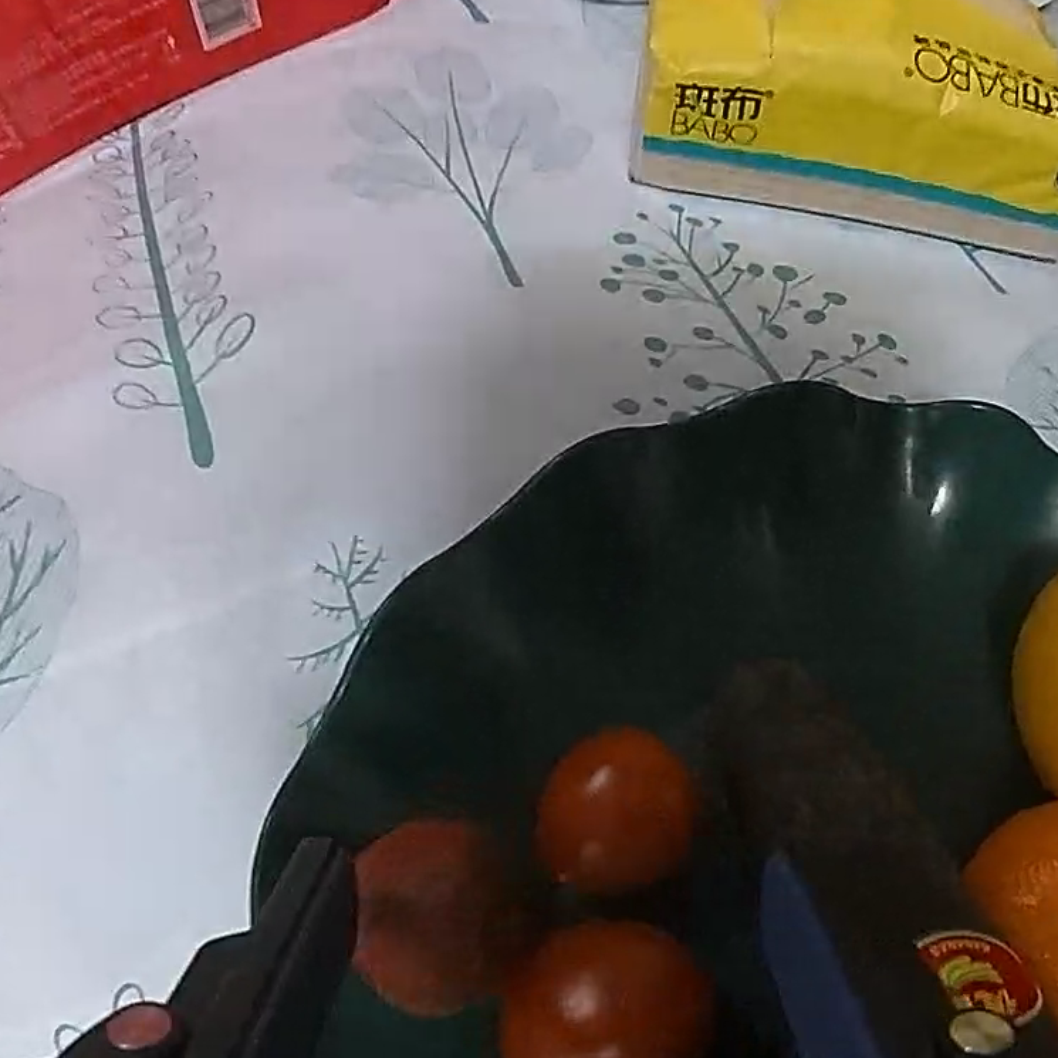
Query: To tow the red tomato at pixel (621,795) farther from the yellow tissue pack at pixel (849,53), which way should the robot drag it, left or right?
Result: left
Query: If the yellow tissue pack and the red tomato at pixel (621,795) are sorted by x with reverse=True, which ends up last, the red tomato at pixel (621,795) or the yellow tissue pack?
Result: the red tomato
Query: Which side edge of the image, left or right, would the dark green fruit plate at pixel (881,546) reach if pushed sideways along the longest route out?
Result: left
